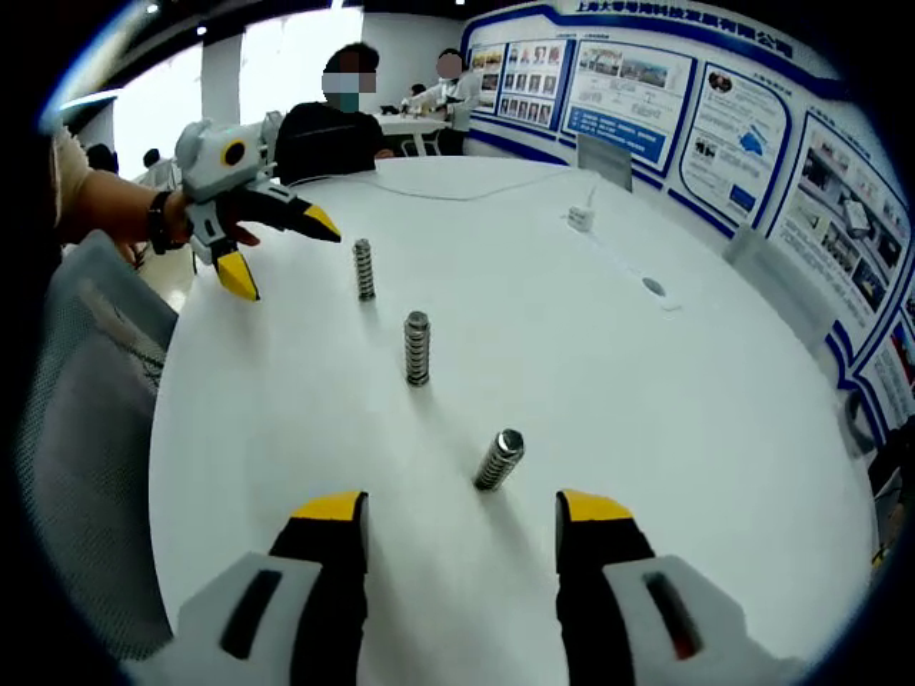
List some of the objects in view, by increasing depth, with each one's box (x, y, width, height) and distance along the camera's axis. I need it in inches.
1. silver metal spring: [473, 429, 52, 63]; 4.8 in
2. silver metal spring: [405, 312, 25, 74]; 6.7 in
3. silver metal spring: [353, 239, 23, 61]; 8.9 in
4. gray mesh chair: [576, 133, 56, 60]; 49.4 in
5. gray mesh chair: [400, 129, 42, 28]; 73.8 in

